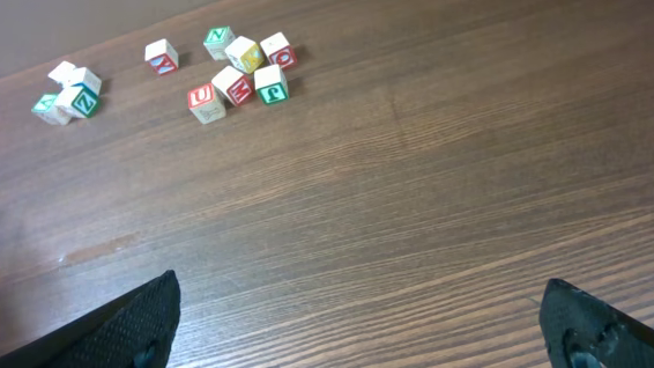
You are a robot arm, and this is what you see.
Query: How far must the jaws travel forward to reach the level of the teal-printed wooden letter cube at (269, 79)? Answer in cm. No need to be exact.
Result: It's 35 centimeters.
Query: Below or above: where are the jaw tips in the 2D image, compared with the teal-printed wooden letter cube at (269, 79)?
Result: In the 2D image, the jaw tips are below the teal-printed wooden letter cube at (269, 79).
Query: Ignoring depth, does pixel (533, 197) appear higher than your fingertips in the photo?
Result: Yes.
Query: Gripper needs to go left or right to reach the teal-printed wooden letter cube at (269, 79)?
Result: It's left for the teal-printed wooden letter cube at (269, 79).
